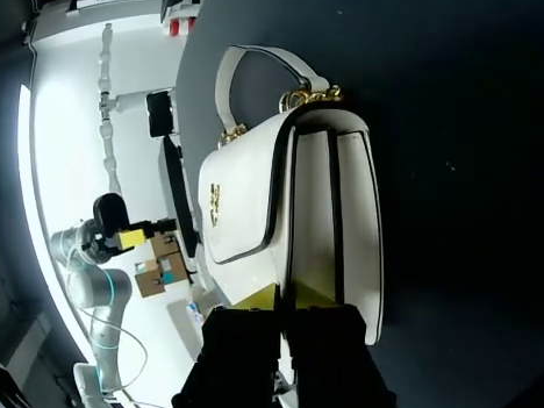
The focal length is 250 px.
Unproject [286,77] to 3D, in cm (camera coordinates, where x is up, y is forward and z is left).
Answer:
(9.6, 16.8, -1.0)

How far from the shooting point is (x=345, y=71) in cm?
12.0

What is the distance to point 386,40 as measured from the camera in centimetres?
9.0

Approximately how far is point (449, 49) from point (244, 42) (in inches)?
8.07

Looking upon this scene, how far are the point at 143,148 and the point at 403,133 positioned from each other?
2957mm

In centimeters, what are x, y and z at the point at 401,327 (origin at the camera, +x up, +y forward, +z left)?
(-7.8, 12.4, -7.9)

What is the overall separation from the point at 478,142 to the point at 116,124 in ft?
10.196

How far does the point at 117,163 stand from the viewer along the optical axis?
2.388 meters

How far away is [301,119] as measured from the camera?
108mm

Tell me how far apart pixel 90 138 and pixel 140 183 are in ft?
2.732

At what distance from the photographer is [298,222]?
4.47 inches

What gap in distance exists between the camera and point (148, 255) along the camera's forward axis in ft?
8.081

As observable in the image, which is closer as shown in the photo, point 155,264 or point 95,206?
point 95,206

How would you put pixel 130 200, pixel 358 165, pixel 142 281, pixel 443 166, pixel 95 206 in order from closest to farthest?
pixel 443 166, pixel 358 165, pixel 95 206, pixel 142 281, pixel 130 200

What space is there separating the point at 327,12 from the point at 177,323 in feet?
10.598

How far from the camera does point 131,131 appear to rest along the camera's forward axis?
2455 millimetres

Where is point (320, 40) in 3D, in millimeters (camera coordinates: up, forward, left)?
(103, 128, -29)

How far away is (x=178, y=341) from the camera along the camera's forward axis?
2626mm

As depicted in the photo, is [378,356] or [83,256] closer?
[378,356]

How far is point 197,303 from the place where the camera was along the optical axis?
2708 millimetres

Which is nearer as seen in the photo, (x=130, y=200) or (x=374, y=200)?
(x=374, y=200)

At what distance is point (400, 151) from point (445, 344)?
0.112 metres

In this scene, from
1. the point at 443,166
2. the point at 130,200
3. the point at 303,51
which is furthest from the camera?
the point at 130,200
